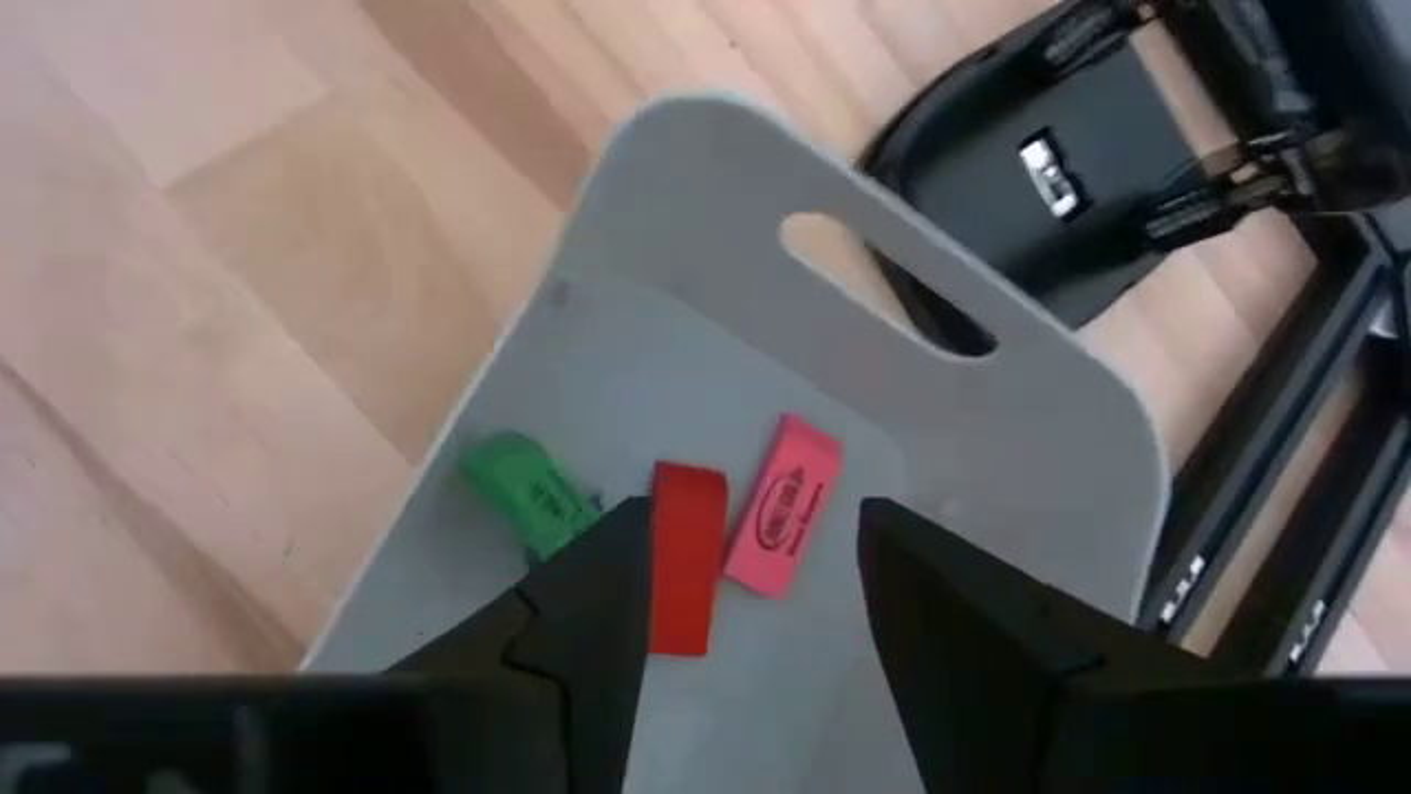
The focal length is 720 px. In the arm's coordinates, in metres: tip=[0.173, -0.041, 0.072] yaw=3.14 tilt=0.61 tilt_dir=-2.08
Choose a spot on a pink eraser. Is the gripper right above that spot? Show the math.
Pink eraser: at (777, 510)
Spot straight below the gripper: (635, 523)
Gap right in the image ≈ 0.041 m
Gap up in the image ≈ 0.003 m
Image right, in the arm's axes = (cos(yaw), sin(yaw)) = (cos(3.14), sin(3.14)) = (-1.000, 0.002)
Image up, in the arm's axes = (-sin(yaw), cos(yaw)) = (-0.002, -1.000)
Move = gap right × image right + gap up × image up = 0.041 × (-1.000, 0.002) + 0.003 × (-0.002, -1.000) = (-0.041, -0.003) m
Goal = tip + move = (0.173, -0.041) + (-0.041, -0.003) = (0.132, -0.044) m
Distance to move = √((-0.041)² + (-0.003)²) = 0.041 m
Lined up (within 0.02 m)? 0.041 ≥ 0.02, so no
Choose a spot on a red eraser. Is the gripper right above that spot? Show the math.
Red eraser: at (686, 556)
Spot straight below the gripper: (635, 523)
Gap right in the image ≈ 0.011 m
Gap up in the image ≈ -0.009 m
Image right, in the arm's axes = (cos(yaw), sin(yaw)) = (cos(3.14), sin(3.14)) = (-1.000, 0.002)
Image up, in the arm's axes = (-sin(yaw), cos(yaw)) = (-0.002, -1.000)
Move = gap right × image right + gap up × image up = 0.011 × (-1.000, 0.002) + (-0.009) × (-0.002, -1.000) = (-0.011, 0.009) m
Goal = tip + move = (0.173, -0.041) + (-0.011, 0.009) = (0.162, -0.032) m
Distance to move = √((-0.011)² + 0.009²) = 0.014 m
Lined up (within 0.02 m)? 0.014 < 0.02, so yes
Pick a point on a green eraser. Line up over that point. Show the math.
Green eraser: at (523, 490)
Spot straight below the gripper: (635, 523)
Gap right in the image ≈ -0.031 m
Gap up in the image ≈ 0.007 m
Image right, in the arm's axes = (cos(yaw), sin(yaw)) = (cos(3.14), sin(3.14)) = (-1.000, 0.002)
Image up, in the arm's axes = (-sin(yaw), cos(yaw)) = (-0.002, -1.000)
Move = gap right × image right + gap up × image up = -0.031 × (-1.000, 0.002) + 0.007 × (-0.002, -1.000) = (0.031, -0.007) m
Goal = tip + move = (0.173, -0.041) + (0.031, -0.007) = (0.204, -0.048) m
Distance to move = √(0.031² + (-0.007)²) = 0.032 m
Lined up to begin with (within 0.02 m)? 0.032 ≥ 0.02, so no
